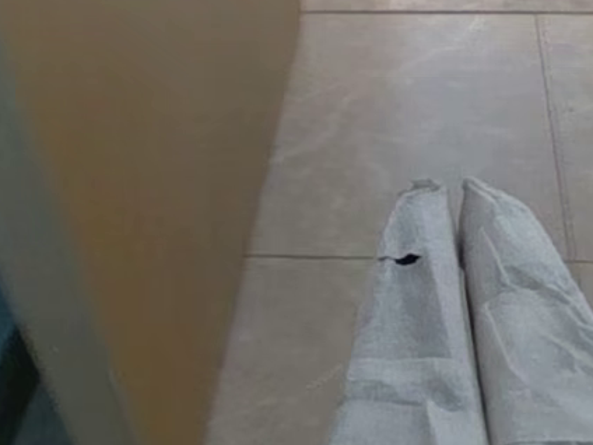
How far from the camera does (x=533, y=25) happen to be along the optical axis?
4.931 ft

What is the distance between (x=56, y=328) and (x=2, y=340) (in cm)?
34.6

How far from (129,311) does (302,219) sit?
19.78 inches

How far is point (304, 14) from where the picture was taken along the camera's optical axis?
5.221 ft

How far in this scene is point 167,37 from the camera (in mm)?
791

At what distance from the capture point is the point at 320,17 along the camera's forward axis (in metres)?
1.577

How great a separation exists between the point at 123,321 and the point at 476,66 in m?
0.902

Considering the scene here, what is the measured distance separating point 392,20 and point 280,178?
45.6 centimetres

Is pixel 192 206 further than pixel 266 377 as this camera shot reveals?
No

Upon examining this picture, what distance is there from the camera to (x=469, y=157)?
1.251m

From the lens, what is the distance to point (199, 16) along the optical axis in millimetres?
897

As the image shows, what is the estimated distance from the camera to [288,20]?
1434 millimetres

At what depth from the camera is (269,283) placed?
1095 mm

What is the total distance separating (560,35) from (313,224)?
23.43 inches

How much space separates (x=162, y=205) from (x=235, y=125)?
305 millimetres

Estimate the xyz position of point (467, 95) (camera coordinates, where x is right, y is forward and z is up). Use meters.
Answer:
(0.259, 1.365, 0.190)

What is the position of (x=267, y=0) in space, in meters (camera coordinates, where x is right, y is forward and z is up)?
(-0.036, 1.248, 0.297)

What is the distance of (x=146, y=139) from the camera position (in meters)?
0.740

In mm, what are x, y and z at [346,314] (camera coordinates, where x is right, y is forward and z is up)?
(59, 1045, -105)
